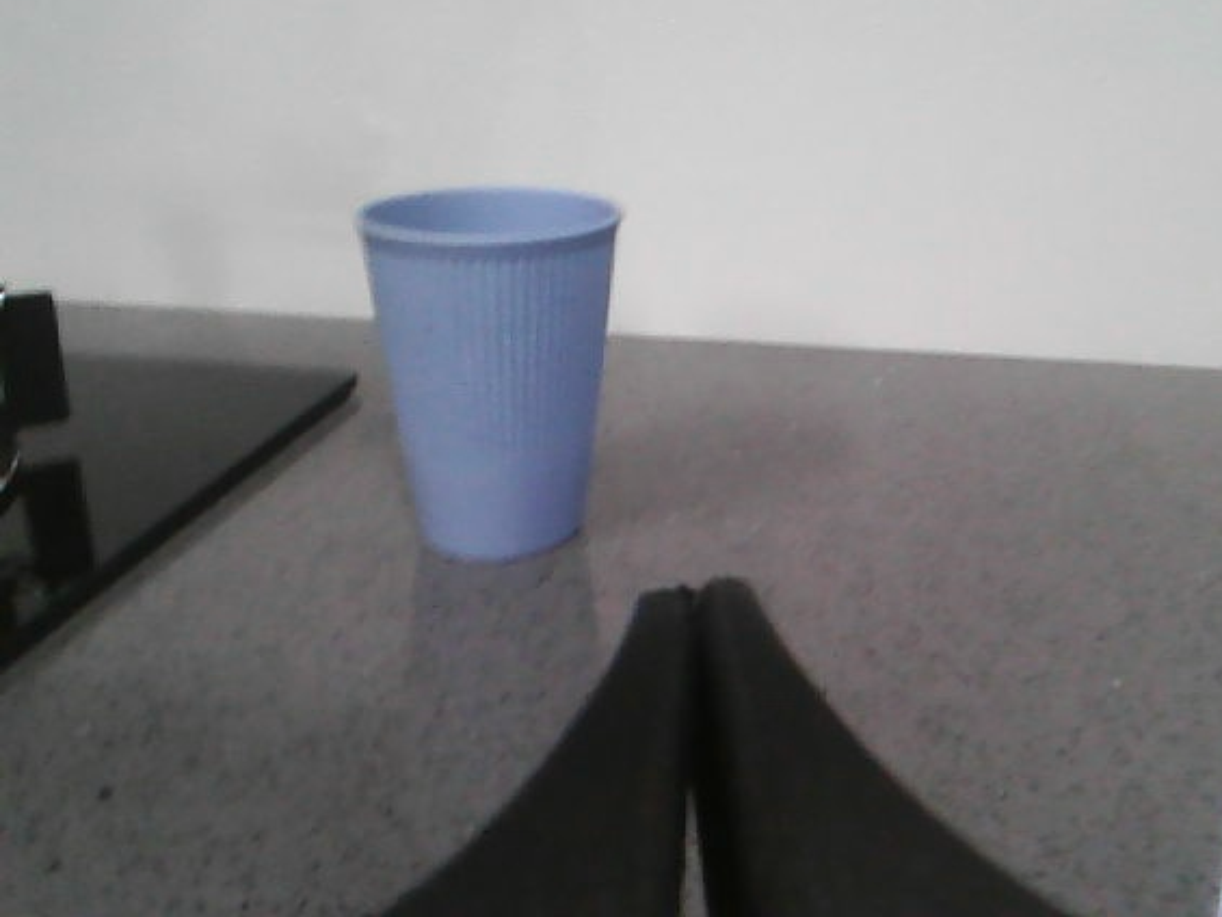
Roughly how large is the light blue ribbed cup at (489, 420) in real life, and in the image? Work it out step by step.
Actual size ≈ 13.0 cm
Edge pixels: (489, 189), (489, 559)
Size in the image = 559 - 189 = 370 px
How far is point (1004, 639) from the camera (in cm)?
31.2
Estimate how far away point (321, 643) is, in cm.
30.4
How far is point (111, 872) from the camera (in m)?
0.224
